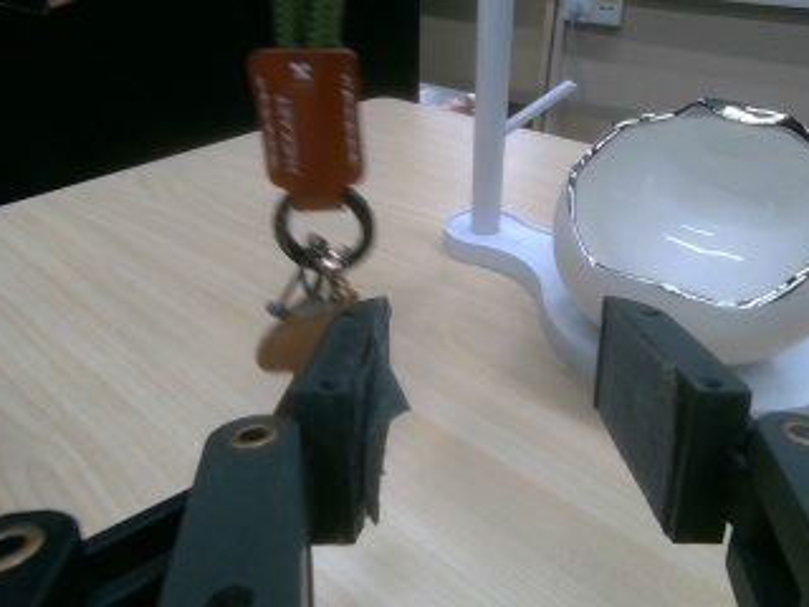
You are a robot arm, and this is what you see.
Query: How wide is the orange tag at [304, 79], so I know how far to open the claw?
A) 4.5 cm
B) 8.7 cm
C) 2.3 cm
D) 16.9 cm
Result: C
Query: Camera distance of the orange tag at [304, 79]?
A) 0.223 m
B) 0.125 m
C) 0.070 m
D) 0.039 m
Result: B
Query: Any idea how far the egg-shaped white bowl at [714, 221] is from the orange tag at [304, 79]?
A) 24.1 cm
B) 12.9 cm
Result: A
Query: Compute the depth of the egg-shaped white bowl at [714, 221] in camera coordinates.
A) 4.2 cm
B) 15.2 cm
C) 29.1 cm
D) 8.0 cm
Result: C
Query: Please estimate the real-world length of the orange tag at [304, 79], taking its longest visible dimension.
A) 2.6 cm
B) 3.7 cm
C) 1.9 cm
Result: B
